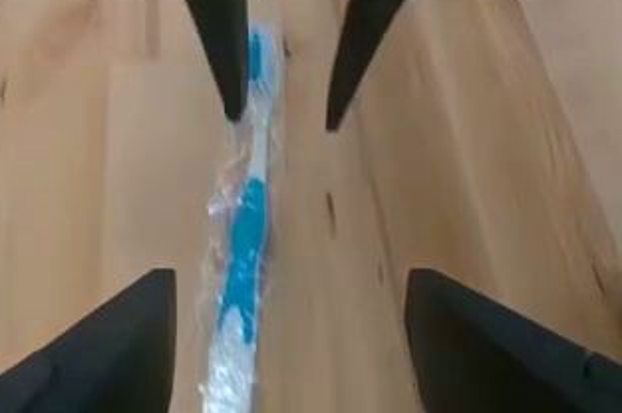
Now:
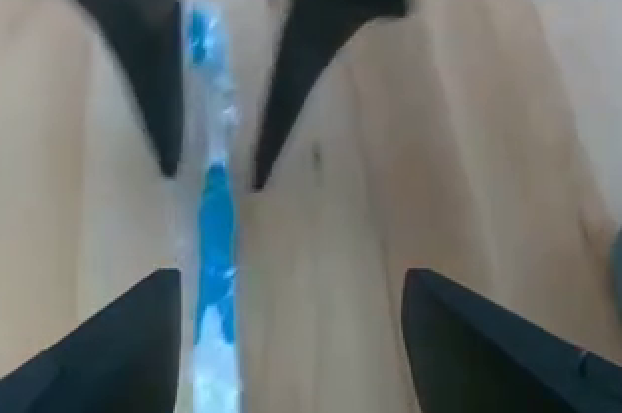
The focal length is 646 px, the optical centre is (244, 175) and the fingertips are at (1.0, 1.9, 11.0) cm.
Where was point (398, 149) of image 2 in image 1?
[409, 192]
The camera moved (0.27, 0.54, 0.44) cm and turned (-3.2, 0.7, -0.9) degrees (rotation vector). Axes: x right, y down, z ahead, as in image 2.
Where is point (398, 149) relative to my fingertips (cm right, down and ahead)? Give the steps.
In image 1: (409, 192)
Lens distortion: small
Corrected for the turn = (409, 192) rotated by (3.2, -0.7, 0.9) degrees = (401, 158)
Parallax in y = 158 - 149 = 9 px, too small to triangulate
Depth: about 22.7 cm
Right of the camera = (x - centre x) * depth / focal length = (398 - 244) * 22.7 / 646 = 5.4 cm
Down from the camera = (y - centre y) * depth / focal length = (149 - 175) * 22.7 / 646 = -0.9 cm
Offset = (right, down, depth) - fingertips = (5.4, -0.9, 22.7) - (1.0, 1.9, 11.0) = (4.4, -2.8, 11.7) cm
If I closed now, would that point be between the fingertips? no
